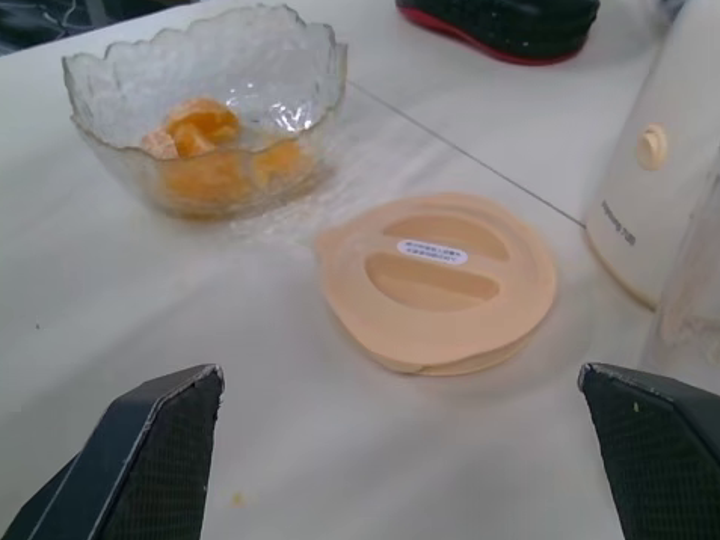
[INFO] the cream round lid width across (centimetres): 12.7
